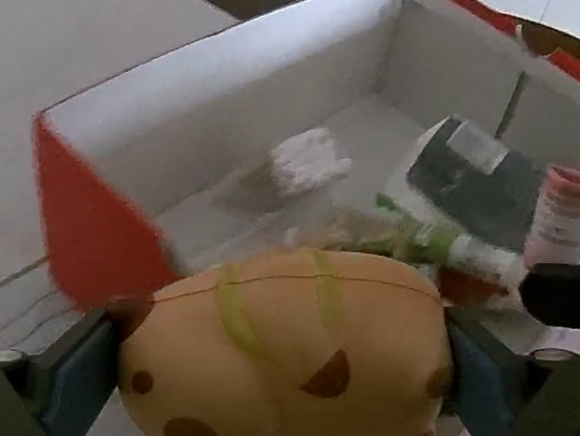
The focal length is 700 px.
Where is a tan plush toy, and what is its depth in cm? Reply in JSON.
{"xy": [290, 376], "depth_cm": 12.8}
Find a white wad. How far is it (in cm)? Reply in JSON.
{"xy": [309, 161], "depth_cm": 35.6}
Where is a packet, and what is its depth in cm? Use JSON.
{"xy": [575, 212], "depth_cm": 18.1}
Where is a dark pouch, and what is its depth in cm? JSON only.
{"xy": [473, 175], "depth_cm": 38.6}
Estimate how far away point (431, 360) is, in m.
0.126
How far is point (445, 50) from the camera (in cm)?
45.5
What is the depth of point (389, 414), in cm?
12.6
